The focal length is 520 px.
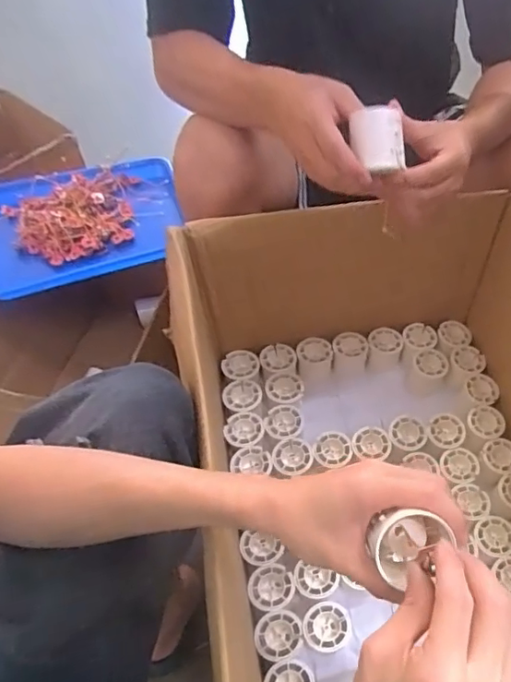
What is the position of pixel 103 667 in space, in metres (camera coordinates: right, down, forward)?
(-0.129, 0.286, 0.447)

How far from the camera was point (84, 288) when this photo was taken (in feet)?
3.735

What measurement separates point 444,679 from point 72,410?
0.374m

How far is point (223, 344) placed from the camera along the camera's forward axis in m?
0.817

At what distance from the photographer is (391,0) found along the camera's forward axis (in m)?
0.836

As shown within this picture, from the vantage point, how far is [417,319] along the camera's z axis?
81.9 centimetres

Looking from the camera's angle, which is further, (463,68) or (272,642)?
(463,68)

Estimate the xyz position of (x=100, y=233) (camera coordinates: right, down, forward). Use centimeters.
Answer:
(-22.9, -15.2, 94.5)

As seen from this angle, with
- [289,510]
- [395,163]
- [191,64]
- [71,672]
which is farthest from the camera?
[191,64]

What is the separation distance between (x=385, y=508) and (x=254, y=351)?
53.1cm

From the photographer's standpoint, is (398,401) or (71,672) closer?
(71,672)

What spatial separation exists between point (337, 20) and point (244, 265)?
16.98 inches

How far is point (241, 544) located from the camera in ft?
2.092

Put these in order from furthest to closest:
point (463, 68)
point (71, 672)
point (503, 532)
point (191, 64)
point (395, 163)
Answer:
point (463, 68)
point (191, 64)
point (503, 532)
point (395, 163)
point (71, 672)

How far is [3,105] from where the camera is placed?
1246 mm

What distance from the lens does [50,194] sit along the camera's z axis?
100.3cm

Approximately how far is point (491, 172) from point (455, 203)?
132 mm

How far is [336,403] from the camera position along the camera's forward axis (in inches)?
31.92

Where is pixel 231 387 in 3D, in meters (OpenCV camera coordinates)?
(-0.027, 0.077, 0.790)

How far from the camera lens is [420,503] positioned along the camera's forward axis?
0.300m

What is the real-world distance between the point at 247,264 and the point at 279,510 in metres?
0.431

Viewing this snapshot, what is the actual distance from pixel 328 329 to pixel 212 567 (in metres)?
0.490

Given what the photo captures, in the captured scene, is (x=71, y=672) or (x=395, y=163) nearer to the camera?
(x=71, y=672)
